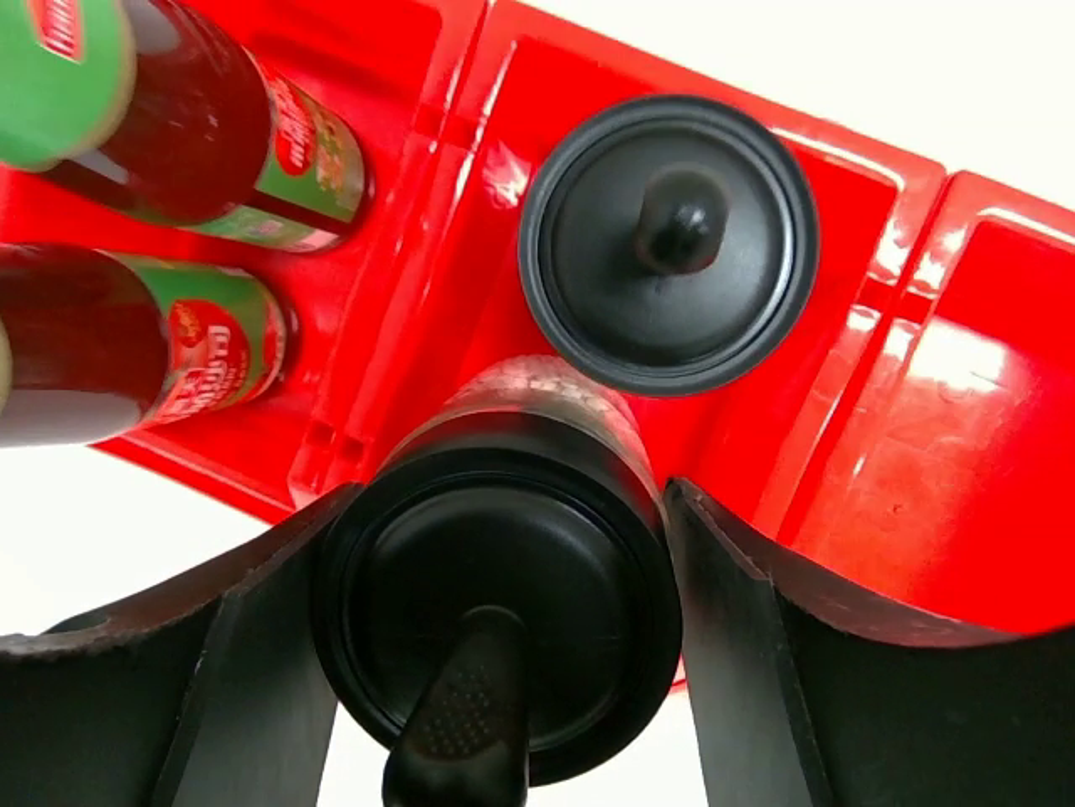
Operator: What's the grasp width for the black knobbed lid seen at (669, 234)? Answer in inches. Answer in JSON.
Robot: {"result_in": 2.3}
